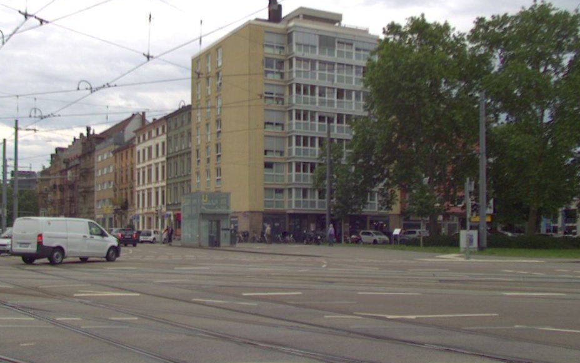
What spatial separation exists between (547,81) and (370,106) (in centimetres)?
1665

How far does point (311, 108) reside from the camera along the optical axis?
68.5 metres

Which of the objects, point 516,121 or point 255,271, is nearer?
point 255,271

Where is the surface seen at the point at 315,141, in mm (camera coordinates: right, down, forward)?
(2631, -4102, 68352)

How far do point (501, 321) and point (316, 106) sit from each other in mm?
59405

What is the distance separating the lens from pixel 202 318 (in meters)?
9.94

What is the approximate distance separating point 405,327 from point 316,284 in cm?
787

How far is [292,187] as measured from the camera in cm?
6639

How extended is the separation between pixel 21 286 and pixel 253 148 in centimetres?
5082

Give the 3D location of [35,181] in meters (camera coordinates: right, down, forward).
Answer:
(-21.46, -0.08, 50.50)

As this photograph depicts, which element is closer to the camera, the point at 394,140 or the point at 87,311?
the point at 87,311

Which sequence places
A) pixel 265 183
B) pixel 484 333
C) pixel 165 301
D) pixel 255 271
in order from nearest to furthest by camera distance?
1. pixel 484 333
2. pixel 165 301
3. pixel 255 271
4. pixel 265 183

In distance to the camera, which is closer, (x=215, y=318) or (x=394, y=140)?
(x=215, y=318)

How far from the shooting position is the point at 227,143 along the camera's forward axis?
6938 cm

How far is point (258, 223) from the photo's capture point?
65.4 metres

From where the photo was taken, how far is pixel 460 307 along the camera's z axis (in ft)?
38.7

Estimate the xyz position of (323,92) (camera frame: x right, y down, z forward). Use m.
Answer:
(3.43, -9.30, 69.30)

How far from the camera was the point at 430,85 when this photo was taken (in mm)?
52233

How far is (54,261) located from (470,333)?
1879 cm

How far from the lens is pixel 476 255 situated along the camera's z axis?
40410 millimetres

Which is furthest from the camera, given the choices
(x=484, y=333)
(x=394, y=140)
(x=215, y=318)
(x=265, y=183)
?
(x=265, y=183)

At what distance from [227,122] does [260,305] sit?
58.8 metres

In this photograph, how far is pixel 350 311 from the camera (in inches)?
440
